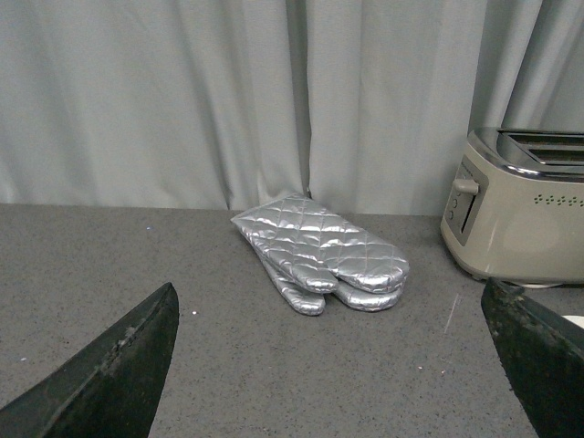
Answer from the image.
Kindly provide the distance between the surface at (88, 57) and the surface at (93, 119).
The actual distance between the surface at (88, 57) and the surface at (93, 119) is close to 9.9 cm.
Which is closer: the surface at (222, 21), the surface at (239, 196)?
Looking at the surface at (222, 21) and the surface at (239, 196), the camera sits closer to the surface at (222, 21).
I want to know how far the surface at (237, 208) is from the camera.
The surface at (237, 208) appears at a camera distance of 69.7 cm.
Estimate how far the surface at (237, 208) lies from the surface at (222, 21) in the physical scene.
The straight-line distance between the surface at (222, 21) and the surface at (237, 208) is 31.5 cm.
